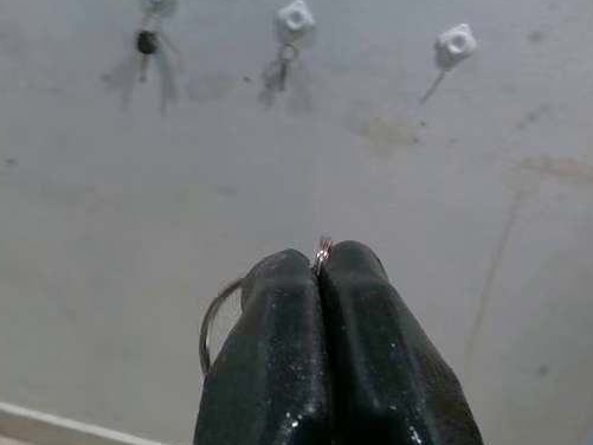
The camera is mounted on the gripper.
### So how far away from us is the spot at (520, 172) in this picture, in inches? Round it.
29 in.

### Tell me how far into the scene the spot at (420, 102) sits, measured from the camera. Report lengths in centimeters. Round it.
73 cm.

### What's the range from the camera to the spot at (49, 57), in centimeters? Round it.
81 cm.

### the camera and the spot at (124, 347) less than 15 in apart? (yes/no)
No.

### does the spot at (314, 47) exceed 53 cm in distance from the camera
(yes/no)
Yes.

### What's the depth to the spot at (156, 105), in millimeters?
805 mm.

